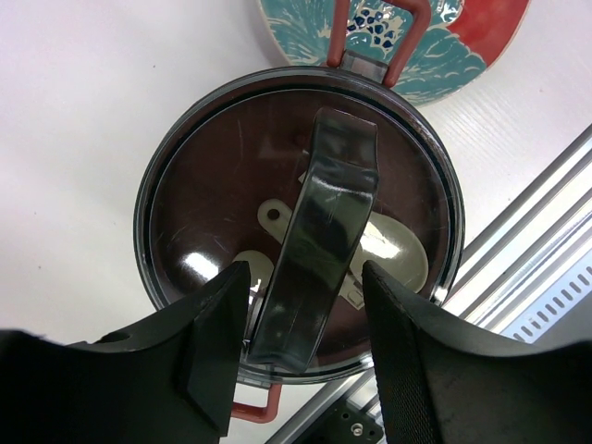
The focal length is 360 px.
1. Compute the depth of pixel column 314, row 284 in camera coordinates.
12.2 centimetres
2. Work out whether pixel column 450, row 111 or pixel column 403, row 402 is the more distant one.
pixel column 450, row 111
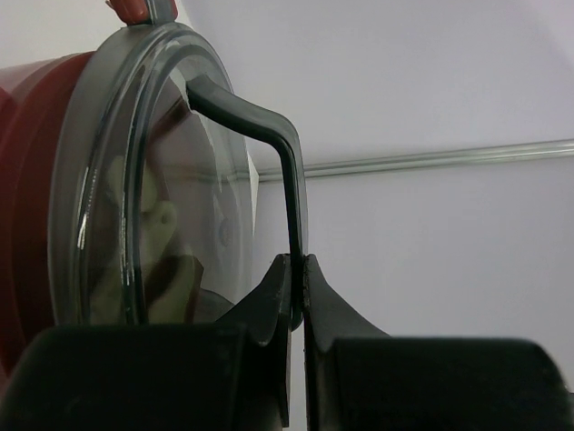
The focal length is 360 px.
3. Compute the depth of pixel column 427, row 292 in camera coordinates.
75.5 centimetres
4. Work out whether pixel column 289, row 90 or pixel column 321, row 220 is the more distant one.
pixel column 321, row 220
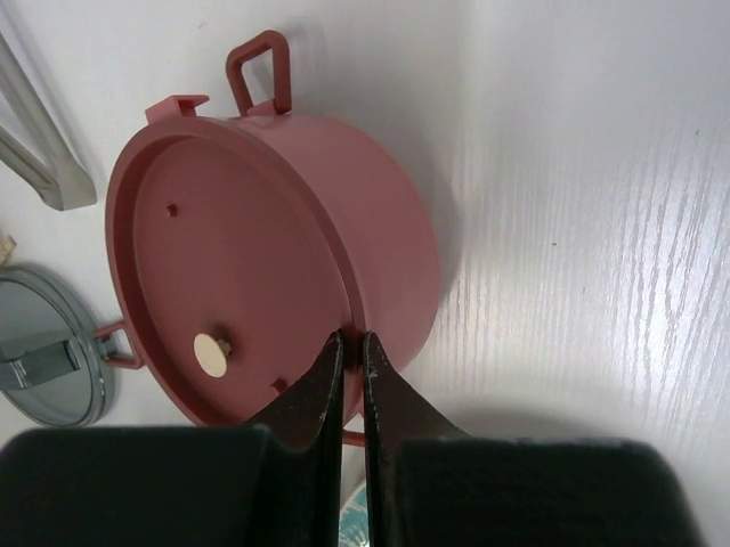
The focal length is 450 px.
5. Compute the depth of pixel column 718, row 425 in camera coordinates.
20.1 centimetres
6. Work out whether pixel column 76, row 48 or pixel column 31, row 235 is the more distant one.
pixel column 31, row 235
